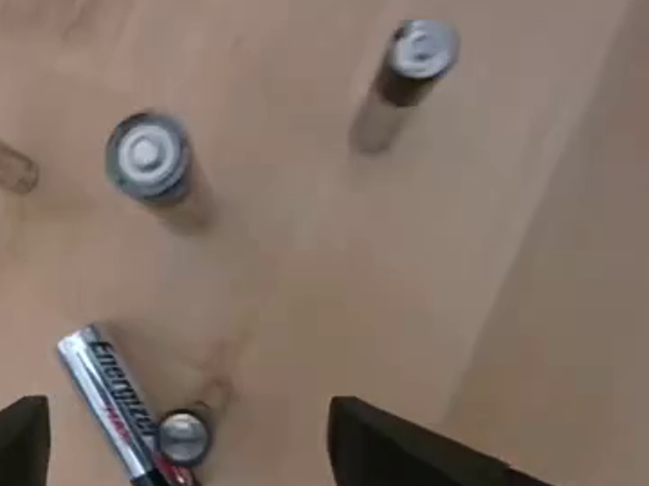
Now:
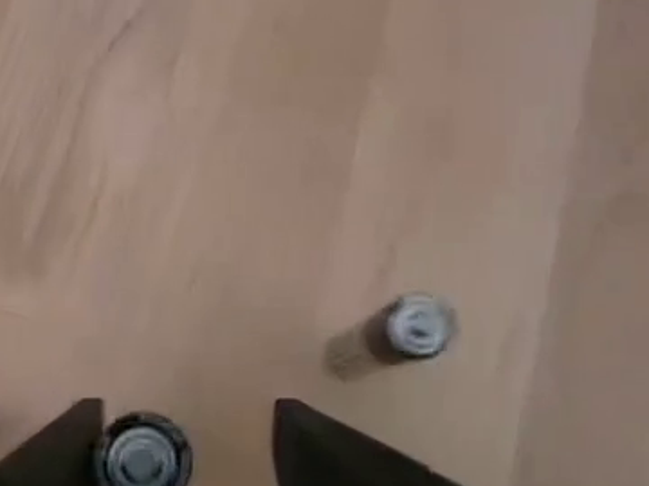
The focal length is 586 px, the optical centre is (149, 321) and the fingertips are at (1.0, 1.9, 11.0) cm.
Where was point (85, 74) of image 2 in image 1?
out of view
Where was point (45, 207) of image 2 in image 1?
out of view
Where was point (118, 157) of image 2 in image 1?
out of view
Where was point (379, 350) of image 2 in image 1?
[390, 88]
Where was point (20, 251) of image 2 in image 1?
[73, 10]
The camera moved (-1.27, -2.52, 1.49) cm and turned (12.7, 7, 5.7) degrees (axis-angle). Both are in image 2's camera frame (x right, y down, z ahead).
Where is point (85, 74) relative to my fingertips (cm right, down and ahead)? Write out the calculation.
In image 1: out of view, so can't triangulate
Depth: about 15.2 cm
Right of the camera = (x - centre x) * depth / focal length = (85 - 149) * 15.2 / 586 = -1.7 cm
Down from the camera = (y - centre y) * depth / focal length = (74 - 321) * 15.2 / 586 = -6.4 cm
From the fingertips = (right, down, depth) - fingertips = (-1.7, -6.4, 15.2) - (1.0, 1.9, 11.0) = (-2.7, -8.3, 4.2) cm
Between the fingers? no
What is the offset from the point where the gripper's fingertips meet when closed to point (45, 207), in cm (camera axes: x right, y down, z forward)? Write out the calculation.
In image 1: out of view, so can't triangulate
Depth: about 14.7 cm
Right of the camera = (x - centre x) * depth / focal length = (45 - 149) * 14.7 / 586 = -2.6 cm
Down from the camera = (y - centre y) * depth / focal length = (207 - 321) * 14.7 / 586 = -2.9 cm
From the fingertips = (right, down, depth) - fingertips = (-2.6, -2.9, 14.7) - (1.0, 1.9, 11.0) = (-3.6, -4.8, 3.7) cm
Between the fingers? no
